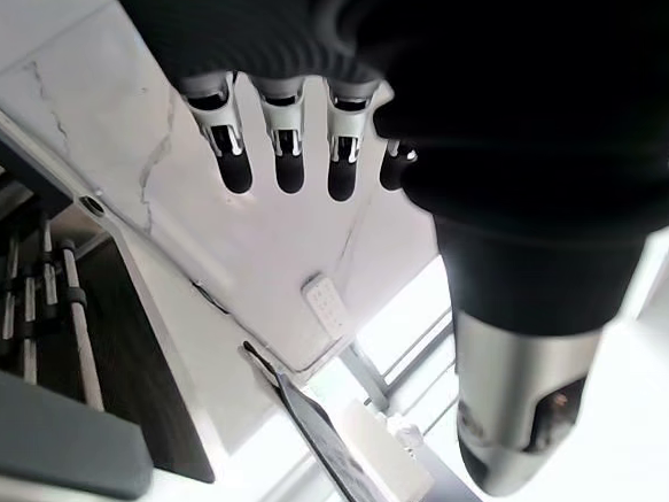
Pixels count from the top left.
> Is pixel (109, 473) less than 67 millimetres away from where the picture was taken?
No.
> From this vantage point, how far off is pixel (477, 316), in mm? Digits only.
64
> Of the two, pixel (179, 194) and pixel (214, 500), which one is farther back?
pixel (179, 194)
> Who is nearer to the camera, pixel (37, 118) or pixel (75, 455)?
pixel (75, 455)
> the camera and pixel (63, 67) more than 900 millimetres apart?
No.
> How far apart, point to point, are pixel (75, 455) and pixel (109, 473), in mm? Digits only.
11
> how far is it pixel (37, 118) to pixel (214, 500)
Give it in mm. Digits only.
510
